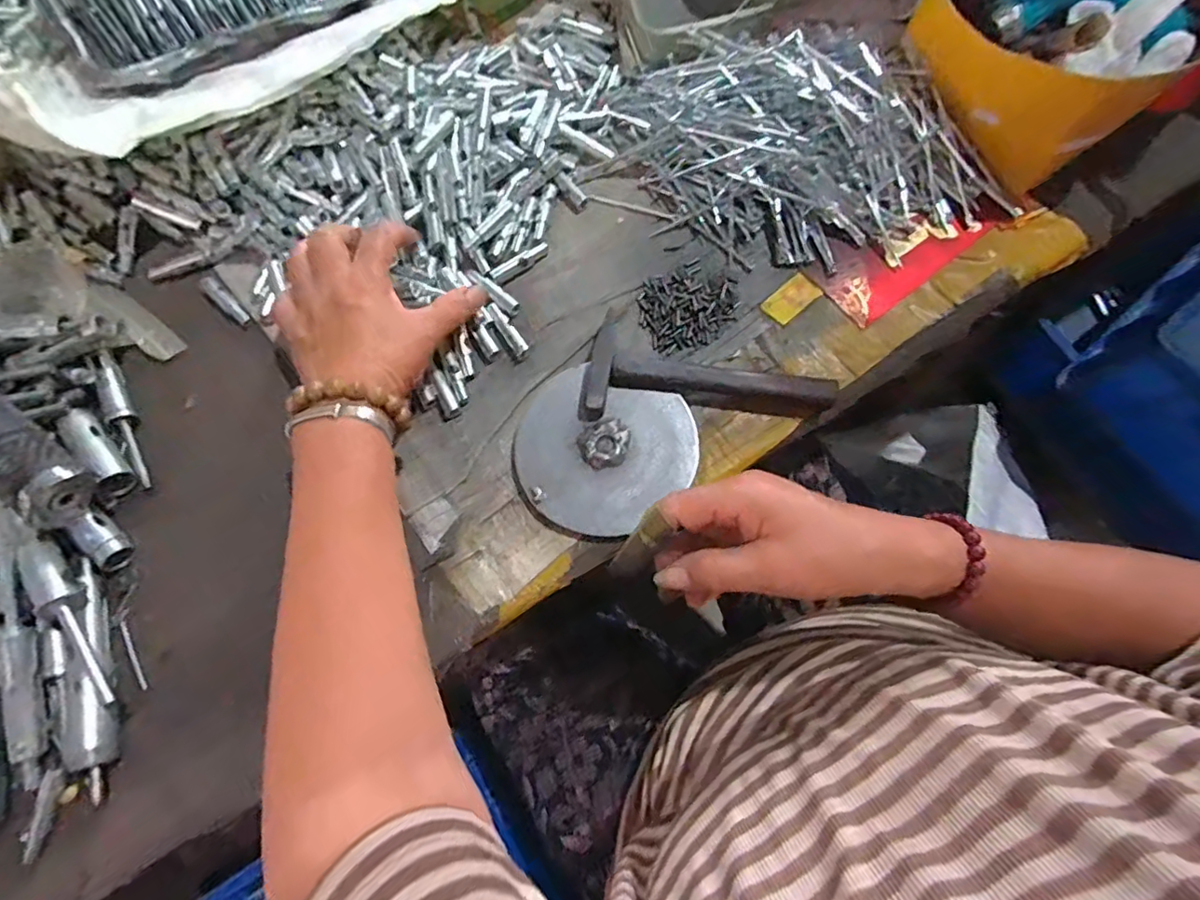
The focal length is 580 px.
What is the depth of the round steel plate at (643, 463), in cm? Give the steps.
Edge pixels: (511, 452), (700, 452)
Real span ≈ 13.4 cm
Span in pixels = 700 − 511 = 189 px
Distance = focal length × real span ÷ span in pixels = 580 × 13.4 ÷ 189 = 41.1 cm
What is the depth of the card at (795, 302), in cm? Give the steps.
Edge pixels: (768, 317), (812, 282)
Real span ≈ 4.3 cm
Span in pixels = √((812 − 768)² + (317 − 282)²) = 56 px
Distance = focal length × real span ÷ span in pixels = 580 × 4.3 ÷ 56 = 44.5 cm
